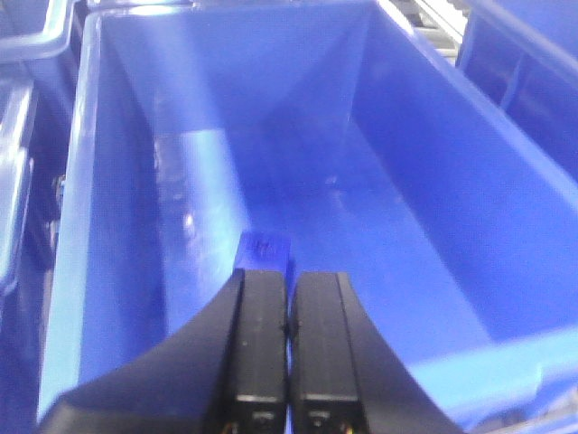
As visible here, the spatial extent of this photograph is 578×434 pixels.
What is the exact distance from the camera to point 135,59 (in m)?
0.529

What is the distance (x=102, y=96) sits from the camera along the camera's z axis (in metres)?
0.401

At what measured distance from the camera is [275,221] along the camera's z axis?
506 millimetres

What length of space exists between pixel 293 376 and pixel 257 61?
1.728 feet

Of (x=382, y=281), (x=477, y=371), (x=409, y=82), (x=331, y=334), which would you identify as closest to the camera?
(x=331, y=334)

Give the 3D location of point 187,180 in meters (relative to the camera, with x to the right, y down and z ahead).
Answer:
(-0.112, -0.021, 0.549)

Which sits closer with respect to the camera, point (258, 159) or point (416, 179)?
point (416, 179)

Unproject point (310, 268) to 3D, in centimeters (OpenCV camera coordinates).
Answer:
(3.3, 7.4, 45.9)

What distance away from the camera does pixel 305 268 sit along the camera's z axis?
460 millimetres

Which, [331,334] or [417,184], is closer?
[331,334]

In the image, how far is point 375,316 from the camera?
1.382ft

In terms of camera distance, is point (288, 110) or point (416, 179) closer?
point (416, 179)

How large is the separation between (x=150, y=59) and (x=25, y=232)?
290mm

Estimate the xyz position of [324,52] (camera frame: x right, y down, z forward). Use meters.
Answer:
(0.060, -0.188, 0.581)

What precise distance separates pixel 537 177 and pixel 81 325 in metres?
0.320

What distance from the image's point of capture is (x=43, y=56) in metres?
0.409

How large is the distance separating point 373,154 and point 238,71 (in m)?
0.205

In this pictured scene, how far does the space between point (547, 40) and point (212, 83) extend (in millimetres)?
381

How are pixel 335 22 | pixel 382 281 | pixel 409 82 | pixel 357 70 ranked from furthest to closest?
pixel 357 70 → pixel 335 22 → pixel 409 82 → pixel 382 281

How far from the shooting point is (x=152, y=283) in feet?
1.433

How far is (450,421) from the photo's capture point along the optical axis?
66 millimetres

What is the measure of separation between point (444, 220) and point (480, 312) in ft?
0.307

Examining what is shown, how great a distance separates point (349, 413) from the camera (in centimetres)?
7.4
